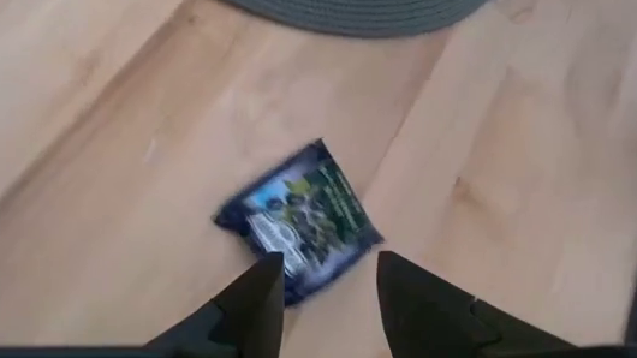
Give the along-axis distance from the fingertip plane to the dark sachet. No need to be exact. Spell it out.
Eight centimetres.
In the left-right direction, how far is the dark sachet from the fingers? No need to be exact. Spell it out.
One centimetre to the left.
